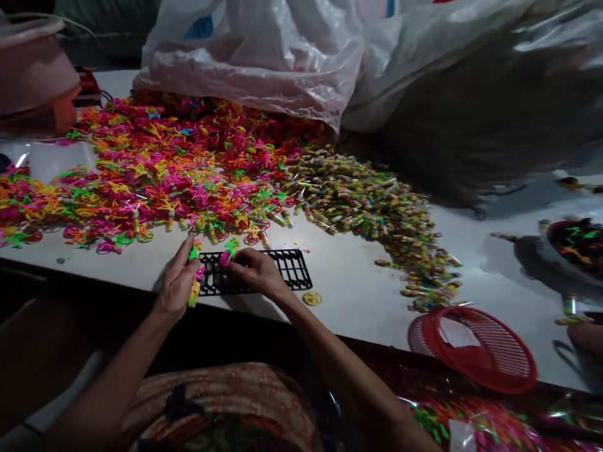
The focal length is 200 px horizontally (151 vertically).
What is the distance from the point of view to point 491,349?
1.568 ft

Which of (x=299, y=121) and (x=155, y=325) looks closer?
(x=155, y=325)

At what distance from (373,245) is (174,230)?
44.3cm

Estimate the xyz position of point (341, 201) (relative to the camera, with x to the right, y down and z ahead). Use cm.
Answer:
(8.3, -7.4, 54.0)

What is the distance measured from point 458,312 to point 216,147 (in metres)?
0.697

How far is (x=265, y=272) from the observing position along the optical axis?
29.9 cm

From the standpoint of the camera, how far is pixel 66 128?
365 mm

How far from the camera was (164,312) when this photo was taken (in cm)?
19.8

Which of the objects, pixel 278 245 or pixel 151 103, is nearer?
pixel 278 245

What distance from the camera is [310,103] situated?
0.495m

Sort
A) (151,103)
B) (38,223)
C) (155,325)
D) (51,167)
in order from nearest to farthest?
(155,325) < (38,223) < (51,167) < (151,103)

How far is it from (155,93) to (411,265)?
0.869 m

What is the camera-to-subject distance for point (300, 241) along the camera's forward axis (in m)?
0.466

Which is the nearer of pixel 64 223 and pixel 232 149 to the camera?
pixel 64 223

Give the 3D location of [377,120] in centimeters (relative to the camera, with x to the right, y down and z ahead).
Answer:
(18.0, -36.7, 64.3)

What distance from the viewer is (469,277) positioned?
1.905 ft

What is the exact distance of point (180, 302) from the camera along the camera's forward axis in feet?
0.694

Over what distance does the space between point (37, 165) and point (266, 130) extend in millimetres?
594

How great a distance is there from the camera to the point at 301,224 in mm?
497

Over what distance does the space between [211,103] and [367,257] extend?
0.694 meters

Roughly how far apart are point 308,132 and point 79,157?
626 millimetres

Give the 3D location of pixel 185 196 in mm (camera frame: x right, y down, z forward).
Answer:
(-254, -89, 396)

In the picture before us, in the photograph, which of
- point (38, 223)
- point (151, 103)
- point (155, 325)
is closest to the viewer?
point (155, 325)
